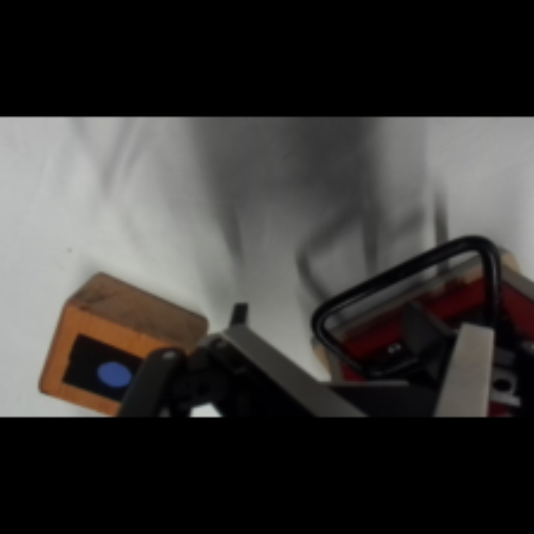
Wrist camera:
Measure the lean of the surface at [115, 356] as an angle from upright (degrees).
90
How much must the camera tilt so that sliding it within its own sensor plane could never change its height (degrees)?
26
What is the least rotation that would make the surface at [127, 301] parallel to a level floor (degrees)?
86
